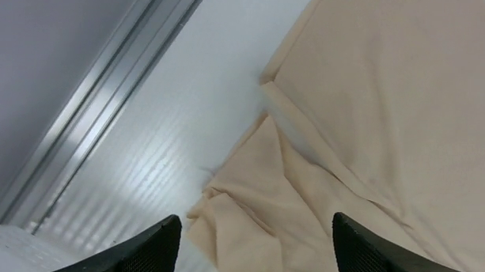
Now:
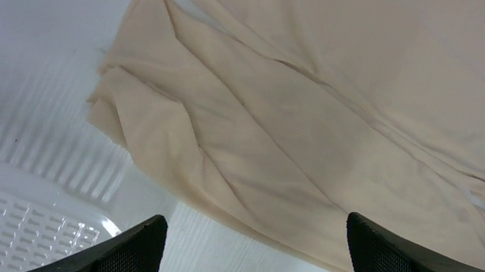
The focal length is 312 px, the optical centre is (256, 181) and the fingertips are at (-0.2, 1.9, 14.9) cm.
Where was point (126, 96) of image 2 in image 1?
[227, 221]
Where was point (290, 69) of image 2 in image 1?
[379, 209]
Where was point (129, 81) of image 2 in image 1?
[232, 208]
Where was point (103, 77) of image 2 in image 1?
[209, 200]
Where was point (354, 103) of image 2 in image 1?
[429, 245]
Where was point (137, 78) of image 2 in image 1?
[239, 206]
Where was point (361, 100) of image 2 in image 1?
[437, 243]
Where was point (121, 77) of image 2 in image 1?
[226, 203]
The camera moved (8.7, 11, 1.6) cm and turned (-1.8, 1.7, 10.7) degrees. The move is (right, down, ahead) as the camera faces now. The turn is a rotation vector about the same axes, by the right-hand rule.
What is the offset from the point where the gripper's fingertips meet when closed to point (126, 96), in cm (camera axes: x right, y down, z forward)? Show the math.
Match in image 1: (227, 221)
Lens distortion: small
Without the rotation = (227, 221) rotated by (1.8, -1.7, -10.7) degrees = (225, 217)
Parallax in y = 217 − 96 = 121 px
Pixels from centre = 217 − 181 = 36 px
Depth = (focal length × move down − pixels from centre × move ahead) / parallax = (312 × 11 − 36 × 1.6) / 121 = (3432 − 57.6) / 121 = 3374.4 / 121 = 27.9 cm
Right of the camera ≈ -11.8 cm
Down from the camera ≈ -7.7 cm
Offset = (right, down, depth) − fingertips = (-11.8, -7.7, 27.9) − (-0.2, 1.9, 14.9) = (-11.6, -9.6, 13.0) cm
Between the fingers? no
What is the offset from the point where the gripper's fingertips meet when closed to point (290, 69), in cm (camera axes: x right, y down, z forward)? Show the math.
Match in image 1: (379, 209)
Lens distortion: small
Without the rotation = (379, 209) rotated by (1.8, -1.7, -10.7) degrees = (370, 177)
Parallax in y = 177 − 69 = 108 px
Pixels from centre = 177 − 181 = -4 px
Depth = (focal length × move down − pixels from centre × move ahead) / parallax = (312 × 11 − (-4) × 1.6) / 108 = (3432 − (-6.4)) / 108 = 3438.4 / 108 = 31.8 cm
Right of the camera ≈ 3.5 cm
Down from the camera ≈ -11.6 cm
Offset = (right, down, depth) − fingertips = (3.5, -11.6, 31.8) − (-0.2, 1.9, 14.9) = (3.7, -13.5, 16.9) cm
Between the fingers? no
